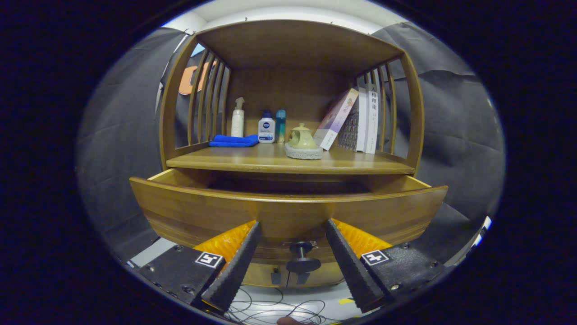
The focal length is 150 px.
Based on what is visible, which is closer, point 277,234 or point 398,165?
point 277,234

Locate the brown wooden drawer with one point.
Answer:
(288, 211)

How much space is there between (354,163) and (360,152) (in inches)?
6.42

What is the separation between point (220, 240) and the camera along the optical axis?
0.292 feet

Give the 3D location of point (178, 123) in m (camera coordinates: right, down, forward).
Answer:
(-0.773, -0.324, 0.713)

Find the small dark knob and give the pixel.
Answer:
[303,256]

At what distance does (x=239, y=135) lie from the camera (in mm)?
481

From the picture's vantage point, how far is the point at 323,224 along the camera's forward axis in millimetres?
137

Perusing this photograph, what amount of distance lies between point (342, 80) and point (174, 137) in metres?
0.62

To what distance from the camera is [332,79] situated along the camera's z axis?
1.562 ft

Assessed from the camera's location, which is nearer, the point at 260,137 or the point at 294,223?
the point at 294,223

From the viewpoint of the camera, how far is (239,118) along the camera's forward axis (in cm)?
47.0

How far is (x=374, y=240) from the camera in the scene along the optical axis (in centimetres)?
8.6

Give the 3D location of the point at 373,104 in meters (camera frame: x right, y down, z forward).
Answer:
(0.247, -0.210, 0.355)

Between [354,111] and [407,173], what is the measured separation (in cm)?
27.7

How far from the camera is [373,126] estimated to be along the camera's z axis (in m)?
0.37

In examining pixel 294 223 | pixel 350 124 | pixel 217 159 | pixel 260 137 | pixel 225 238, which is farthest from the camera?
pixel 260 137

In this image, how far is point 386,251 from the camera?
62 mm

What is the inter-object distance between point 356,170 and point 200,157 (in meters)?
0.30
